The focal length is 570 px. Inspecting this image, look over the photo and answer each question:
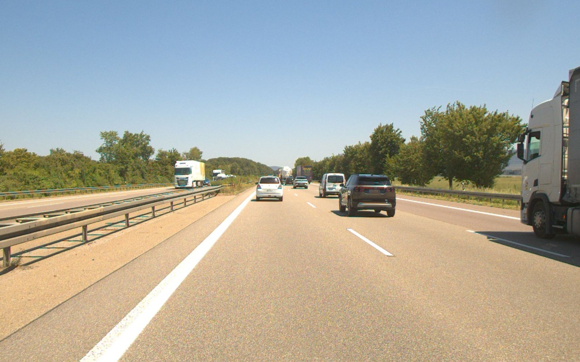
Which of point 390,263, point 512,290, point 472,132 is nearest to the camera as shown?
point 512,290

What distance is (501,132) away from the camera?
5151 cm

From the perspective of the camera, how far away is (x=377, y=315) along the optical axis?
6426 millimetres

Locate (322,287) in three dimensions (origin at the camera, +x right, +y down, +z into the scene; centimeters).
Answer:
(45, 142, 799)

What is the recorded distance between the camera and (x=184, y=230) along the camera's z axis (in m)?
16.2

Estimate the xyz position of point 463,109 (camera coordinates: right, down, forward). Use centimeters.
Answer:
(1681, -663, 5528)

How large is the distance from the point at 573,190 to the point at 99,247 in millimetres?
11179

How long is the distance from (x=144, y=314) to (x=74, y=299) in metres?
1.29

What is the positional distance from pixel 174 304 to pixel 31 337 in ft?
6.10

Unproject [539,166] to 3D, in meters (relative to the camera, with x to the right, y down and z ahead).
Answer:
(6.80, -0.38, 15.63)

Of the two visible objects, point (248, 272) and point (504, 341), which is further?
point (248, 272)

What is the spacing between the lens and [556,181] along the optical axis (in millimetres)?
14730

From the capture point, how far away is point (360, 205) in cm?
2189

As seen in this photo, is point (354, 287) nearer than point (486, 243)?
Yes

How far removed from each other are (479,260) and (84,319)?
756cm

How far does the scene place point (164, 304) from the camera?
6858mm

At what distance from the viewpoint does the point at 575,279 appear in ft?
29.4

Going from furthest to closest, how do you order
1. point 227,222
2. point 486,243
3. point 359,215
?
point 359,215
point 227,222
point 486,243

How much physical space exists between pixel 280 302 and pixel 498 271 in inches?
172

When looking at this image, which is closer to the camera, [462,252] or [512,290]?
[512,290]

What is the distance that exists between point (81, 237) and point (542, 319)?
11025 millimetres

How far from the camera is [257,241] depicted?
13655 mm

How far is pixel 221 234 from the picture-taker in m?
15.1
